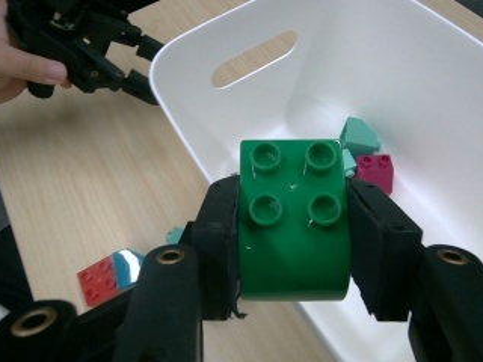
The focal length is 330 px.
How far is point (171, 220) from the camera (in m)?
0.31
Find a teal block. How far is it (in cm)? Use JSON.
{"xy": [359, 136], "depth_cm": 30.3}
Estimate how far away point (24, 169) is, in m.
0.35
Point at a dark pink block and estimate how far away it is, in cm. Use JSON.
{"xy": [375, 172], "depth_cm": 28.7}
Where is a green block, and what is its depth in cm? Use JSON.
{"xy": [292, 219], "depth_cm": 9.3}
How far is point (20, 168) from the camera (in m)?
0.35
